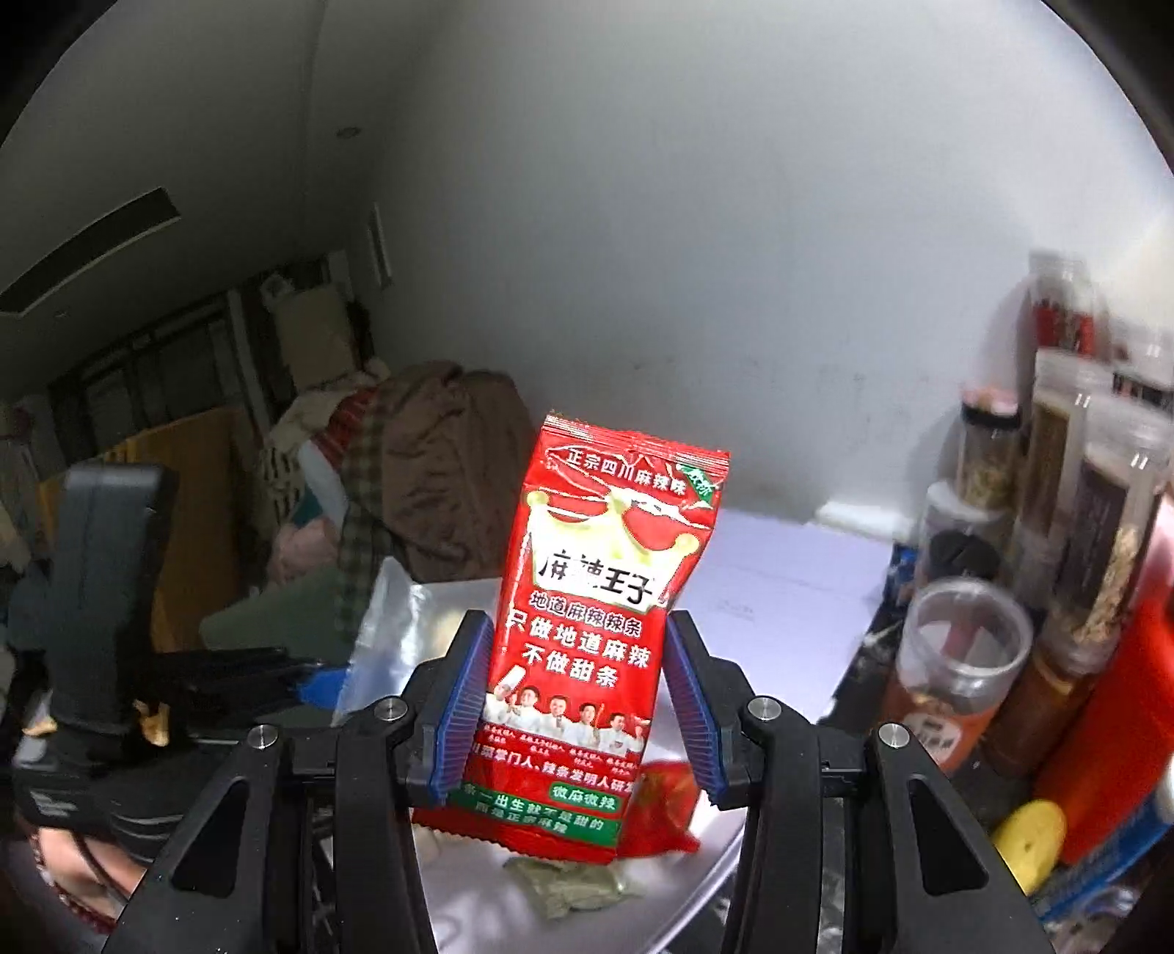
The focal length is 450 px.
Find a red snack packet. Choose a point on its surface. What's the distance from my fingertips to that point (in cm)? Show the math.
Where the fingertips would meet: pixel (582, 626), depth ≈ 12.9 cm
Red snack packet: pixel (617, 511), depth ≈ 12.7 cm
Ahead = object depth - fingertip depth = 12.7 - 12.9 = -0.2 cm
Right of the fingertips ≈ 1.0 cm
Down from the fingertips ≈ -3.4 cm
Total distance = sqrt(ahead^2 + right^2 + down^2) = sqrt((-0.2)^2 + 1.0^2 + (-3.4)^2) = 3.5 cm
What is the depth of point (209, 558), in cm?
91.6
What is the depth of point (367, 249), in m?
1.893
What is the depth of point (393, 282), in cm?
166.8
